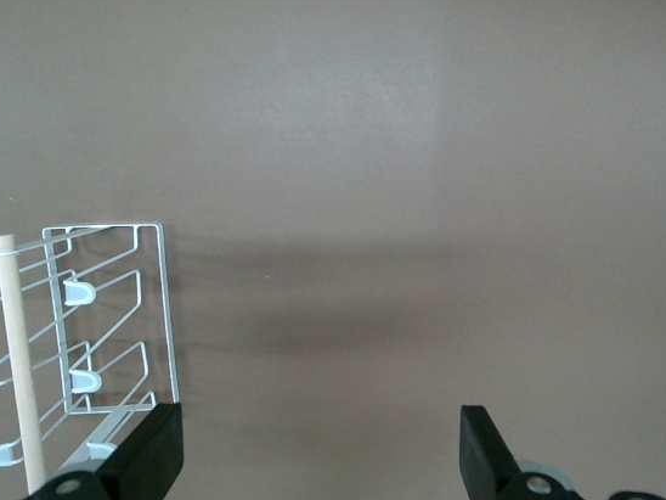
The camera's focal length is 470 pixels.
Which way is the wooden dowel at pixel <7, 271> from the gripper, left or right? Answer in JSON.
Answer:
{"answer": "left"}
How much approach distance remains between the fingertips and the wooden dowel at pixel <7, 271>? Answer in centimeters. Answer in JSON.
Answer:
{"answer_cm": 21.0}
